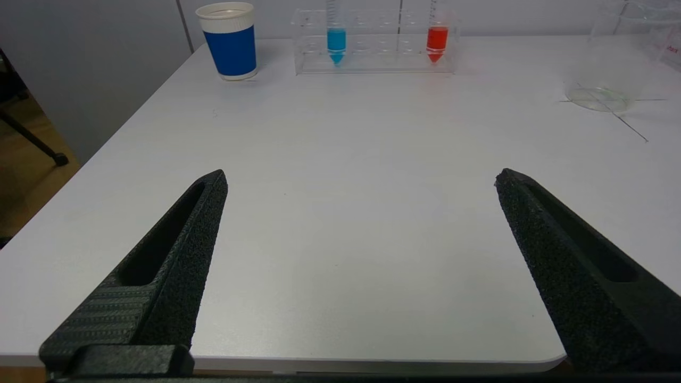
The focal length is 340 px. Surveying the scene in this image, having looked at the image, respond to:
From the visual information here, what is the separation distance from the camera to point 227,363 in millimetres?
210

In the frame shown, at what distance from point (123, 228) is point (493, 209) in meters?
0.32

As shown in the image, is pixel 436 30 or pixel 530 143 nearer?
pixel 530 143

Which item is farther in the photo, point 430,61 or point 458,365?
point 430,61

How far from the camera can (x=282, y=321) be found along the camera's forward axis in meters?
0.22

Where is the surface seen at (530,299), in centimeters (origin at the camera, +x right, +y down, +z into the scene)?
(13.0, 7.4, 22.9)

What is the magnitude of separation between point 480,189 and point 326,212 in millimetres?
143

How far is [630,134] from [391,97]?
0.27 m

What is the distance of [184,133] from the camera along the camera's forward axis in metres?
0.41

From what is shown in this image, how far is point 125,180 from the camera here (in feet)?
1.12

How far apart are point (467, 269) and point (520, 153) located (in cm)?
17.2

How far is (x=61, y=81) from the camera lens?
0.79 meters

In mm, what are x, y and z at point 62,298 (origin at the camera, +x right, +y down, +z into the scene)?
(-197, 78, 244)

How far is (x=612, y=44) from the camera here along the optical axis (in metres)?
0.39

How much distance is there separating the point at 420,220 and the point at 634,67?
1.103ft

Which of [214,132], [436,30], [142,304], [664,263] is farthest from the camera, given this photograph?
[436,30]

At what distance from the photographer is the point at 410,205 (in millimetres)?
303

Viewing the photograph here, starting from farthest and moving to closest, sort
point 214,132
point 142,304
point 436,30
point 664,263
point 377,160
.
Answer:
1. point 436,30
2. point 214,132
3. point 377,160
4. point 664,263
5. point 142,304

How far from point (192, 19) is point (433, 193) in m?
0.63

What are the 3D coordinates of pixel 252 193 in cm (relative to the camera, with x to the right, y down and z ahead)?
(-7.8, 0.4, 32.0)

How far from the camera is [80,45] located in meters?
0.72

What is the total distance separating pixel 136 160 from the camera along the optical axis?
36.6cm

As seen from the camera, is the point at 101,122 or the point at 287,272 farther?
the point at 101,122
